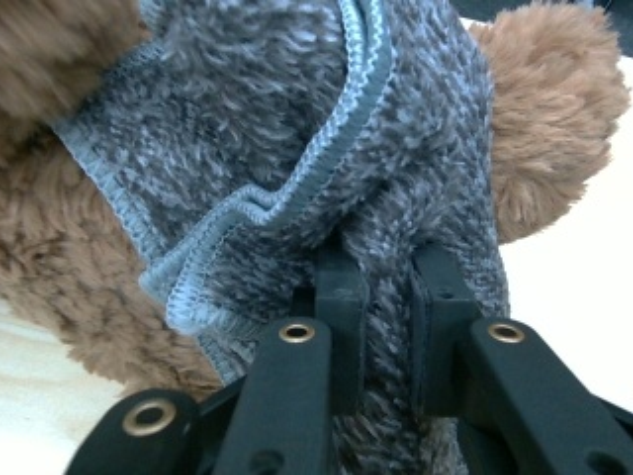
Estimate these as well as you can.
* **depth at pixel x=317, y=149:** 76 mm
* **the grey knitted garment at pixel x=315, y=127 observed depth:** 78 mm
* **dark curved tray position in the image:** not found
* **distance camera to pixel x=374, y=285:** 85 mm
